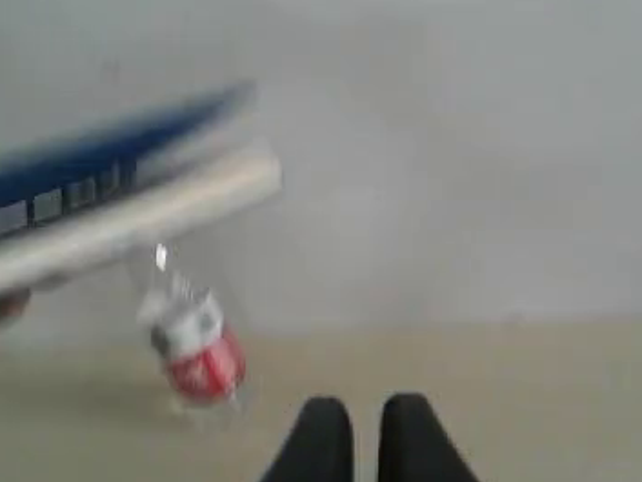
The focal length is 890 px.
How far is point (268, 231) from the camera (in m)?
0.825
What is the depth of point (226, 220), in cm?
83.3
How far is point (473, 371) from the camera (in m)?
0.764
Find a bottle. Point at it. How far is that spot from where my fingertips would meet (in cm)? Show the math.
Where the fingertips would meet: at (361, 458), depth ~ 12.0 cm
Bottle: at (193, 341), depth ~ 74.6 cm
Ahead = object depth - fingertip depth = 74.6 - 12.0 = 62.6 cm
Right of the fingertips ~ -14.3 cm
Down from the fingertips ~ 6.9 cm
Total distance = sqrt(ahead**2 + right**2 + down**2) = sqrt(62.6**2 + (-14.3)**2 + 6.9**2) = 64.6 cm
